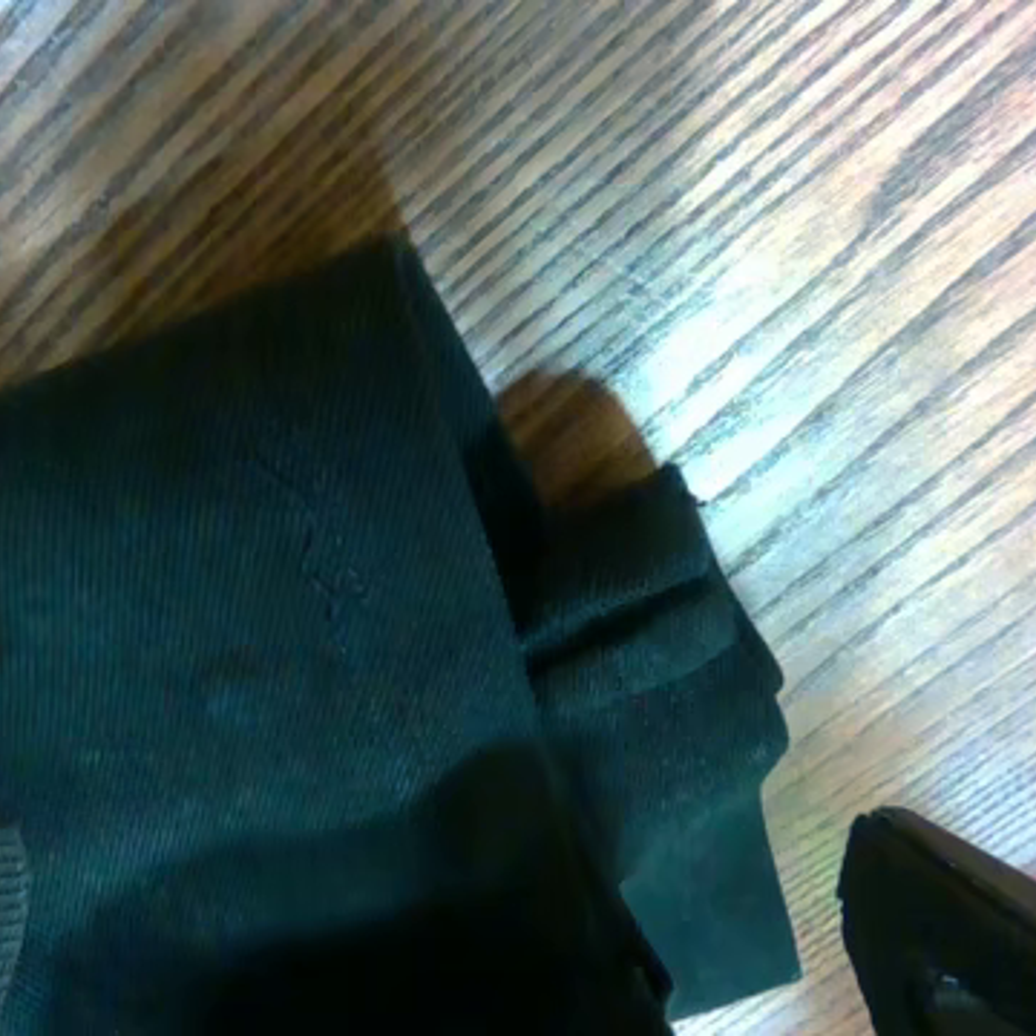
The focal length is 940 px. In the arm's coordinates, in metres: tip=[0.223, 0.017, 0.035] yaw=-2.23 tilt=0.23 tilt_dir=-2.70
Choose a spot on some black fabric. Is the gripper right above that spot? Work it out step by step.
Black fabric: at (188, 605)
Spot straight below the gripper: (388, 683)
Error right in the image ≈ -0.023 m
Error up in the image ≈ 0.014 m
Image right, in the arm's axes = (cos(yaw), sin(yaw)) = (cos(-2.23), sin(-2.23)) = (-0.612, -0.790)
Image up, in the arm's axes = (-sin(yaw), cos(yaw)) = (0.790, -0.612)
Move = error right × image right + error up × image up = -0.023 × (-0.612, -0.790) + 0.014 × (0.790, -0.612) = (0.025, 0.010) m
Goal = tip + move = (0.223, 0.017) + (0.025, 0.010) = (0.248, 0.027) m
Distance to move = √(0.025² + 0.010²) = 0.027 m
Lined up (within 0.02 m)? 0.027 ≥ 0.02, so no
